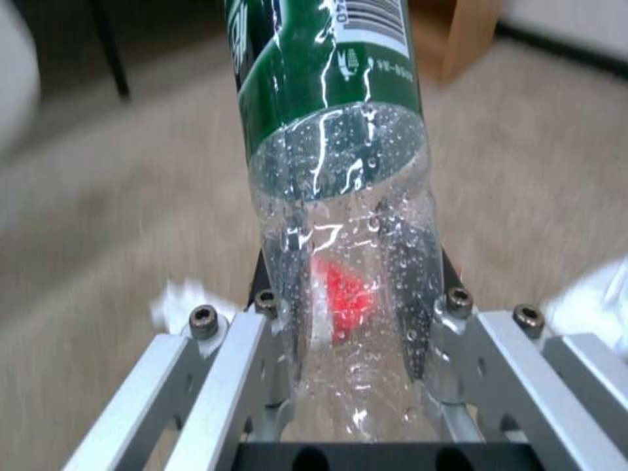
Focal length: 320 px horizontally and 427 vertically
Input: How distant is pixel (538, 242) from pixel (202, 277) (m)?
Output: approx 0.521 m
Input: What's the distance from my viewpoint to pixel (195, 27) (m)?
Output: Pixel (195, 27) sits about 1.051 m away.
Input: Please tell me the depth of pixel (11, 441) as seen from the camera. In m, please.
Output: The camera is 0.322 m from pixel (11, 441).
